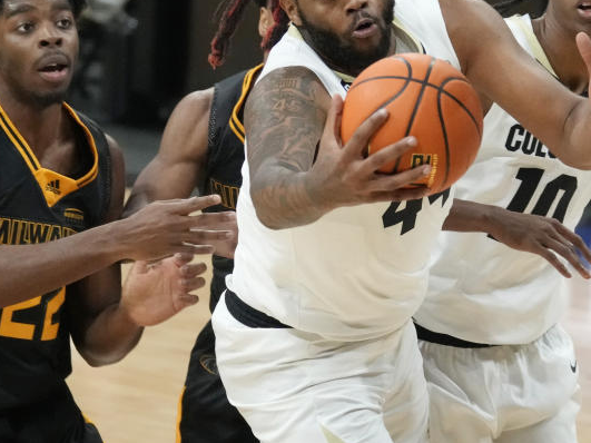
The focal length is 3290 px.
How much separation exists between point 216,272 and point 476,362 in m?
0.77

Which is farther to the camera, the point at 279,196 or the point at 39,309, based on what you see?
the point at 39,309

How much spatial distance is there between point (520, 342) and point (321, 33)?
126cm

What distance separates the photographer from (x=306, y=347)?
20.6 ft

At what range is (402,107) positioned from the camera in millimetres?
5494

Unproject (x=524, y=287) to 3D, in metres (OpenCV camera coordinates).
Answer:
(0.50, 0.14, 7.20)

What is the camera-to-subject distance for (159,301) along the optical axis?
6.71 metres

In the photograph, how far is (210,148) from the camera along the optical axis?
751 centimetres

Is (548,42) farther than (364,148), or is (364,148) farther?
(548,42)

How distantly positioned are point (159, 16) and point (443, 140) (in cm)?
1443

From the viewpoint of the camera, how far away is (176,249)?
20.6 feet

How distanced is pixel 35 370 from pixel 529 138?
1171 mm

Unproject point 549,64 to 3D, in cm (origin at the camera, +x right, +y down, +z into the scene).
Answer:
(55, -34, 717)

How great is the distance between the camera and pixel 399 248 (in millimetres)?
6138

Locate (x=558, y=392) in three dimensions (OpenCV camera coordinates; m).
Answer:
(0.57, 0.37, 7.20)

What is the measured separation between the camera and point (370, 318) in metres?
6.25

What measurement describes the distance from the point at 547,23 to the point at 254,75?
2.44 feet

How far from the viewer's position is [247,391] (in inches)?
253

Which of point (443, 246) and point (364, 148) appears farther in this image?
point (443, 246)

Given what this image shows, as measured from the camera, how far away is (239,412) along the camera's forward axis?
23.3ft

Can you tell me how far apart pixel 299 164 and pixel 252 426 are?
3.07 feet
